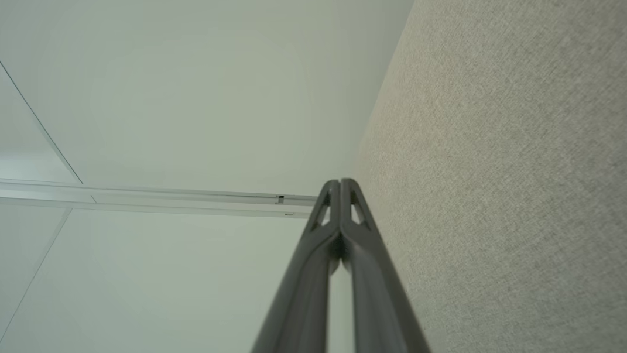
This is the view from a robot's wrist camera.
distance from camera to the point at (160, 311): 33.0 inches
distance from camera to the point at (453, 96): 9.5 inches
distance from camera to the point at (33, 103): 31.9 inches
distance from camera to the point at (49, 170): 42.5 inches
distance from camera to the point at (195, 264): 38.4 inches
distance from camera to the point at (525, 346): 6.6 inches
sensor-to-point at (463, 270) distance: 8.7 inches
the point at (49, 170) / the point at (160, 311) distance: 28.2 inches
